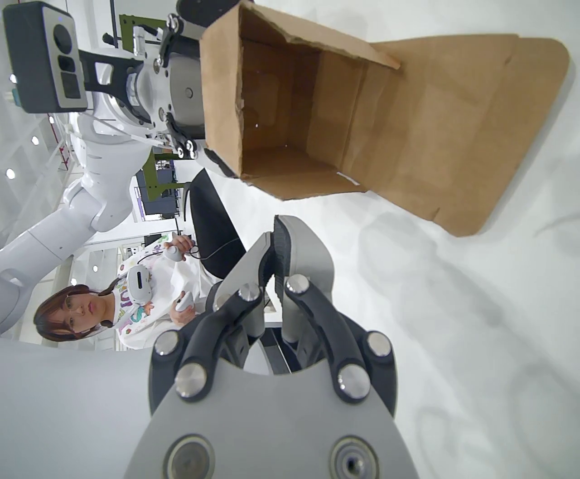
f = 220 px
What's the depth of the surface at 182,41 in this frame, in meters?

approx. 0.156m

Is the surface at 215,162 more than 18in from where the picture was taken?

no

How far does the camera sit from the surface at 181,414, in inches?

approx. 2.0in

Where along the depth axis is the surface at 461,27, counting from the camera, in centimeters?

approx. 8.4cm

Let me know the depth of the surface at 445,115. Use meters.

approx. 0.098m

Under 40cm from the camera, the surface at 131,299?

no

